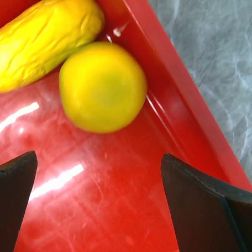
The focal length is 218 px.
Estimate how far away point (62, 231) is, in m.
0.255
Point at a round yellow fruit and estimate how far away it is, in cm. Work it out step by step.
Position in the image: (102, 87)
Endpoints: (71, 55), (131, 121)
Apparent span = √((131 − 71)² + (121 − 55)²) = 89 px
True span ≈ 7.0 cm
Depth = focal length × true span / apparent span = 218 × 7.0 / 89 = 17.1 cm
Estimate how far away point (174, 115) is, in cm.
19.7
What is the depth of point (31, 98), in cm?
21.7
